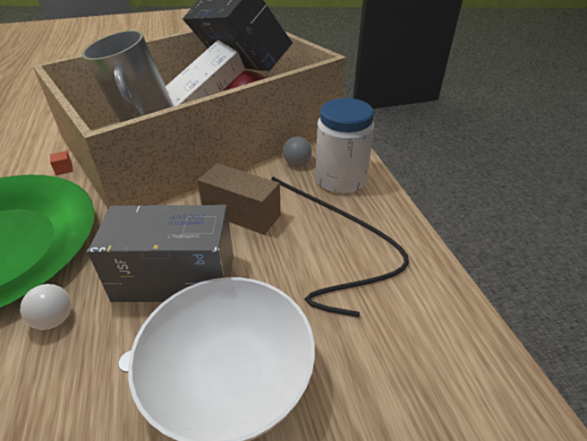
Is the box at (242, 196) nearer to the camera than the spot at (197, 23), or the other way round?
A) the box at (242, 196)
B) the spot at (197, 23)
A

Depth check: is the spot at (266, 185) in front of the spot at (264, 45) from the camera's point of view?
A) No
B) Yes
B

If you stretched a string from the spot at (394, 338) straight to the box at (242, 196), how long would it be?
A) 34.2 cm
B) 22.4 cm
B

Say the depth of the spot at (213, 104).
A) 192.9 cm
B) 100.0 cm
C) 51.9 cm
C

